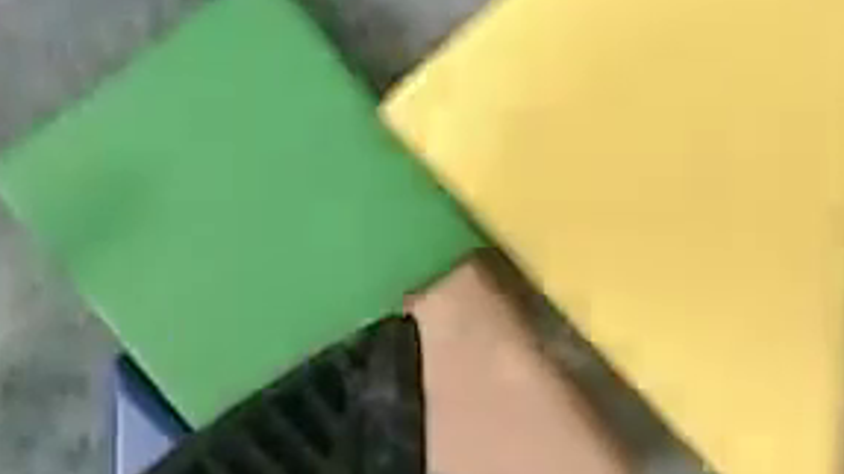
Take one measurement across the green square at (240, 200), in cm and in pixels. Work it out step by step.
True size ≈ 3.6 cm
Endpoints: (94, 310), (377, 98)
Size in pixels = √((377 − 94)² + (310 − 98)²) = 354 px
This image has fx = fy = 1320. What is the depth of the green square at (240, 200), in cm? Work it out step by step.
Distance = focal length × true size / size in pixels = 1320 × 3.6 / 354 = 13.4 cm
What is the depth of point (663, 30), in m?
0.13
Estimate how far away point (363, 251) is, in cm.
13.3
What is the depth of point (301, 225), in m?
0.13
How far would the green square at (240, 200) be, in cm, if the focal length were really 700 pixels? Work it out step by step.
Distance = focal length × true size / size in pixels = 700 × 3.6 / 354 = 7.1 cm
